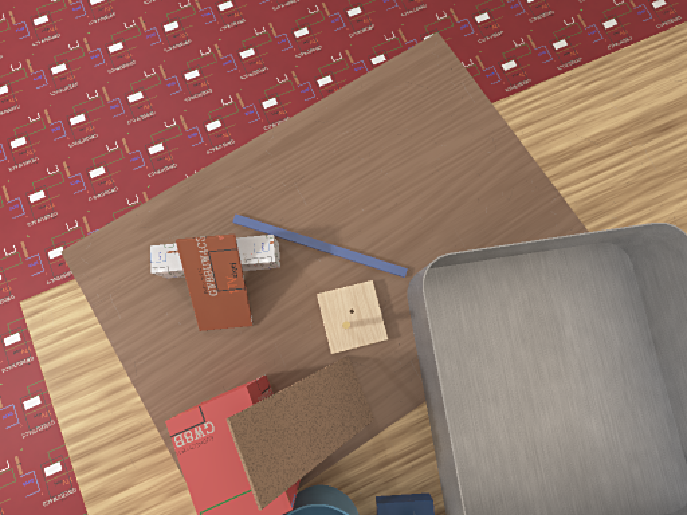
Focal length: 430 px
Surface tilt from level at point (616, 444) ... 0 deg
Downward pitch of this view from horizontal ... 80 deg
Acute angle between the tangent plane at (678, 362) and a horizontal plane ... 90 deg
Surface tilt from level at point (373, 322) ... 0 deg
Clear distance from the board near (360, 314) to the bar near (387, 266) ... 1.6 cm
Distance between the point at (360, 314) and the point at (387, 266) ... 6.7 cm
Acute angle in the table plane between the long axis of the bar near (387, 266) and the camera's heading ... 76 deg
